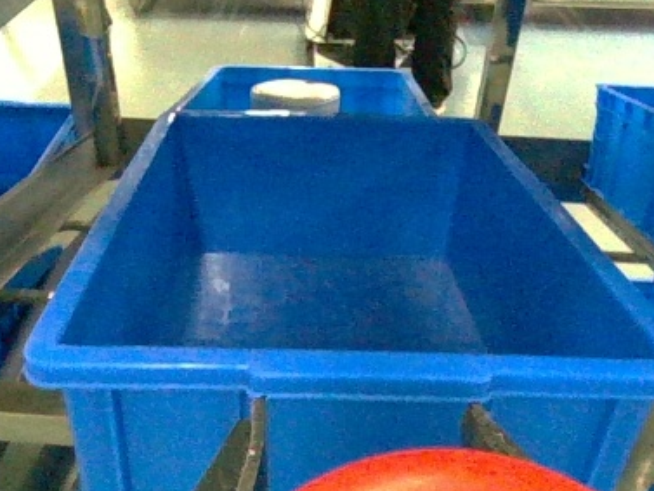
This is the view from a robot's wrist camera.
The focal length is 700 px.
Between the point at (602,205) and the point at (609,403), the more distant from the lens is the point at (602,205).
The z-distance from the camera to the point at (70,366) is 33.9 cm.
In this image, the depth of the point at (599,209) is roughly 112.6 cm.
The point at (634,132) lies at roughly 104.8 cm from the camera.
